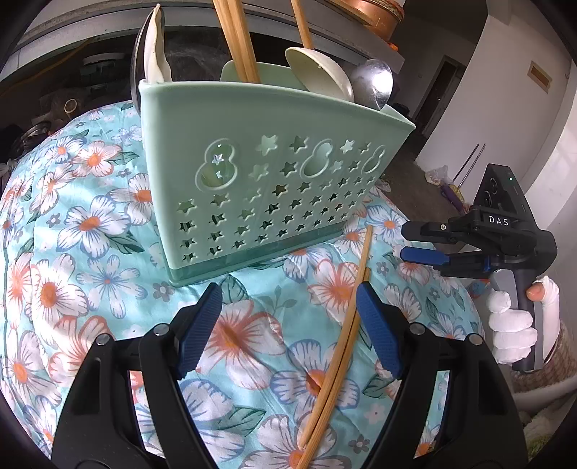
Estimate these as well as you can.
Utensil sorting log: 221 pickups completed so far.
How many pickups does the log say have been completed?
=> 221 pickups
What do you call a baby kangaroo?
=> A joey
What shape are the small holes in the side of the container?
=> Most of the small holes are shaped like stars.
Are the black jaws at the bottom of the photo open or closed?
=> They are open
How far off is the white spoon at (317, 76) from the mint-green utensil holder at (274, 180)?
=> About 2.7 inches.
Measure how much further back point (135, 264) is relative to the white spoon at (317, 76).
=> About 1.3 inches.
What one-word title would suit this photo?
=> Utensils
